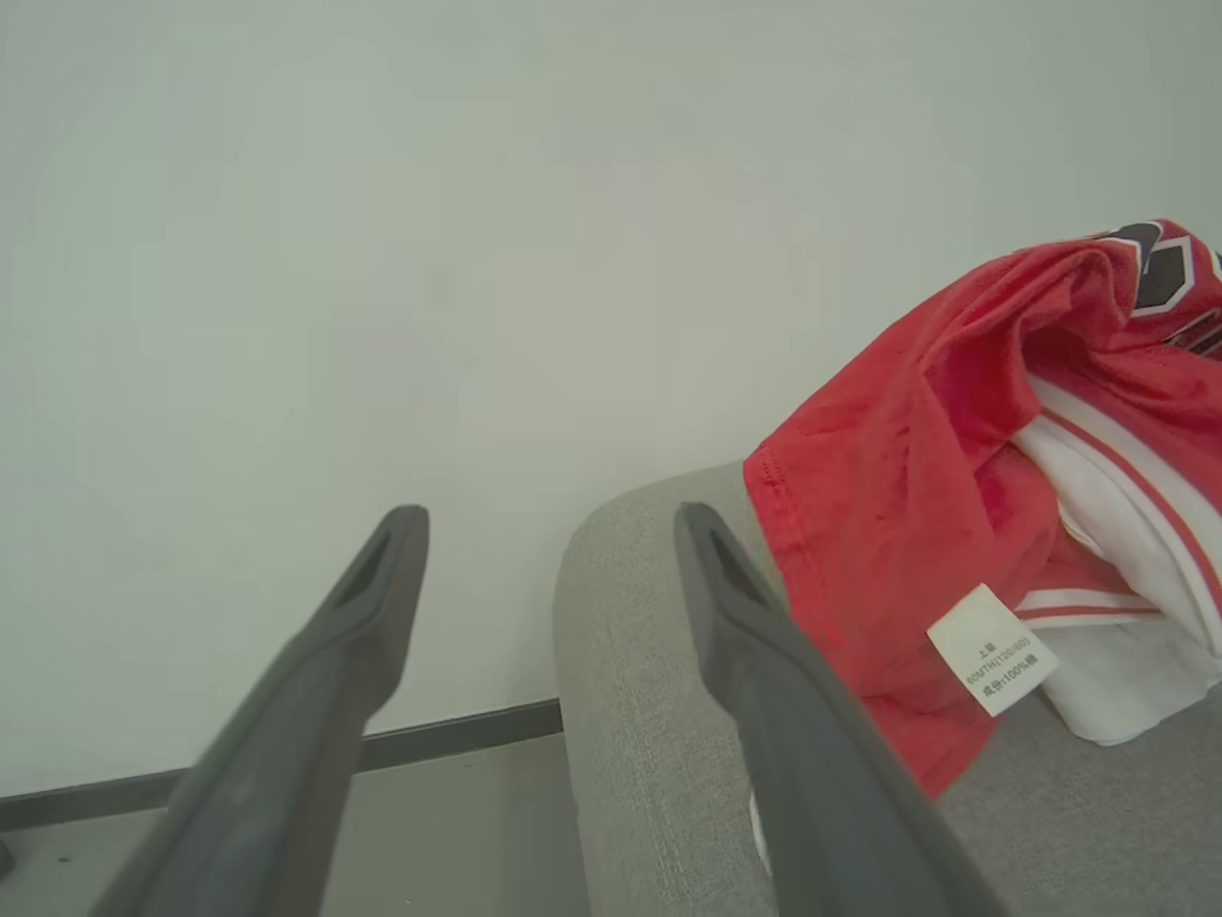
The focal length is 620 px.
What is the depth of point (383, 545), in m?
0.10
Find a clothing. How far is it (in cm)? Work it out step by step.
Pixel: (1069, 450)
Edges: (970, 274), (1171, 714)
Apparent size = sqrt((1171 - 970)^2 + (714 - 274)^2) = 484 px
Actual size ≈ 18.8 cm
Distance = focal length * actual size / apparent size = 620 * 18.8 / 484 = 24.1 cm
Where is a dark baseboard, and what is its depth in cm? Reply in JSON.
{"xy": [437, 740], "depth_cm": 71.9}
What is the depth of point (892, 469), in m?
0.23
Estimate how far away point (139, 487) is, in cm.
54.9
